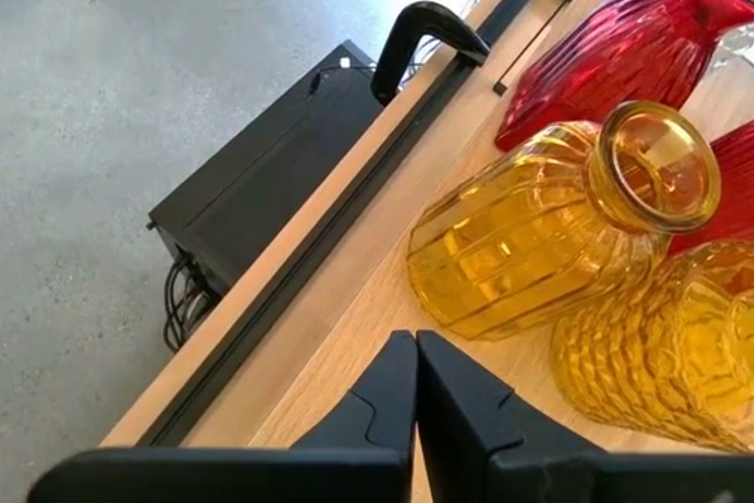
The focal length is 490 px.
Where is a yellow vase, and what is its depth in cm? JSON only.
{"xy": [549, 231], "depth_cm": 14.1}
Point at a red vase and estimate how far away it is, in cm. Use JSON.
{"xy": [636, 53], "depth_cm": 18.8}
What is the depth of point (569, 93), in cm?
21.1
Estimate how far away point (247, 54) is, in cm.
130.6
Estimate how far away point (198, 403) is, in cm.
30.7
